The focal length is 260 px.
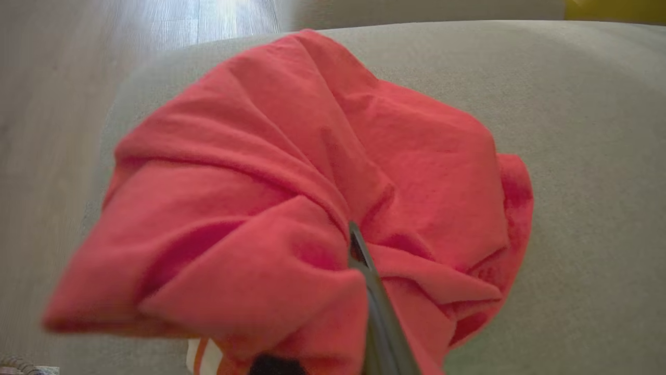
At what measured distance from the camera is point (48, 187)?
0.55 meters

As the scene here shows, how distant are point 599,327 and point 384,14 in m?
0.47

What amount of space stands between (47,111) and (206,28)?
554mm

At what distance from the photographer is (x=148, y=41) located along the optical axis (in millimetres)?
862

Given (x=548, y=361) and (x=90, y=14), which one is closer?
(x=548, y=361)

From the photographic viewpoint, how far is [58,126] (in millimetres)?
639

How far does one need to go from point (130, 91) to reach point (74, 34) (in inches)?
40.03

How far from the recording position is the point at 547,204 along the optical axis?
0.19 metres

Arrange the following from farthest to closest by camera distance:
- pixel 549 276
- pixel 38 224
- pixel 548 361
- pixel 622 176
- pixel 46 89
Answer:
1. pixel 46 89
2. pixel 38 224
3. pixel 622 176
4. pixel 549 276
5. pixel 548 361

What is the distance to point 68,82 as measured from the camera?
727 mm

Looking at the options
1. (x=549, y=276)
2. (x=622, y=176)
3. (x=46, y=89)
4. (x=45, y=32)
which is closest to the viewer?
(x=549, y=276)

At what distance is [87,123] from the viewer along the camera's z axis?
0.65 meters

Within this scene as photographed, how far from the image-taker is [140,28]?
901mm

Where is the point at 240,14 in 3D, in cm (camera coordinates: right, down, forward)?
(-35.9, -67.6, 100.5)

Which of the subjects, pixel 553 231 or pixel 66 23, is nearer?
pixel 553 231

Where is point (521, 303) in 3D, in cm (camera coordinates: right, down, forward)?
(11.7, 7.2, 15.6)

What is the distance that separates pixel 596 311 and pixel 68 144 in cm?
94.9

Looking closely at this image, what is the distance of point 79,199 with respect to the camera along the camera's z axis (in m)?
0.54

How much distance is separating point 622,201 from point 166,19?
1301 mm

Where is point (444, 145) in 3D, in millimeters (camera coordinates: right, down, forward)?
(62, -23, 141)

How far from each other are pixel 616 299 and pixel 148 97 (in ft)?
1.32

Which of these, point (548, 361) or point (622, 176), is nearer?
point (548, 361)

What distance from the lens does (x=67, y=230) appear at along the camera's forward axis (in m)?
0.50
